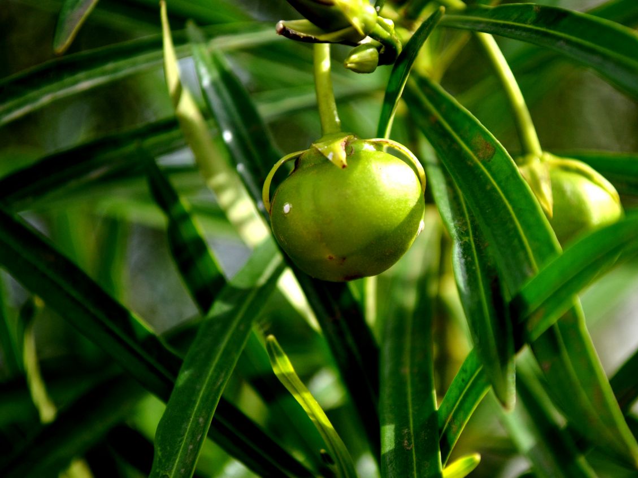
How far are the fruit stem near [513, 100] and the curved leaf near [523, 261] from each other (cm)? 6.2 centimeters
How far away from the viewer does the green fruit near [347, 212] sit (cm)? 18.5 centimeters
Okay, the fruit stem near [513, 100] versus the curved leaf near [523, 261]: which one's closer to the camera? the curved leaf
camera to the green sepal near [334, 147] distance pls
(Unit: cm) 19.0 centimeters
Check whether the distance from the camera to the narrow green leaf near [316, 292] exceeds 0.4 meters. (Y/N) N
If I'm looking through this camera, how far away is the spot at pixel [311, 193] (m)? 0.187 meters
